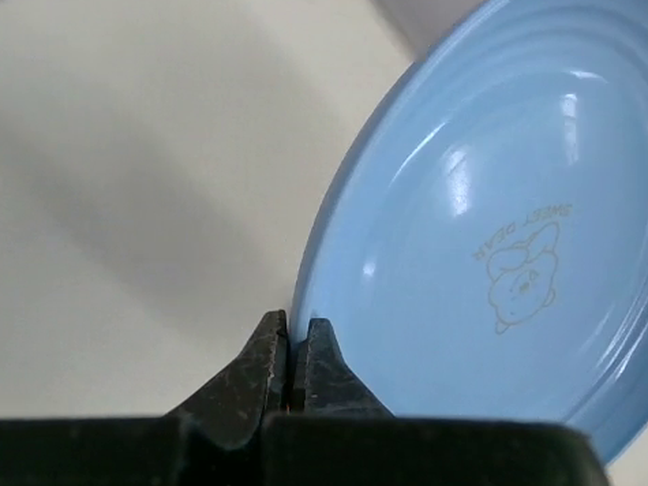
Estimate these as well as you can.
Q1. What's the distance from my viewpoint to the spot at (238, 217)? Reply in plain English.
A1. In camera coordinates, the spot at (238, 217) has a depth of 39.2 centimetres.

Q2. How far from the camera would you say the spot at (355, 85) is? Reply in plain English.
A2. The camera is separated from the spot at (355, 85) by 49.5 centimetres.

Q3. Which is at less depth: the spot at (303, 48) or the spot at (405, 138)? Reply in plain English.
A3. Of the spot at (303, 48) and the spot at (405, 138), the camera is closer to the spot at (405, 138).

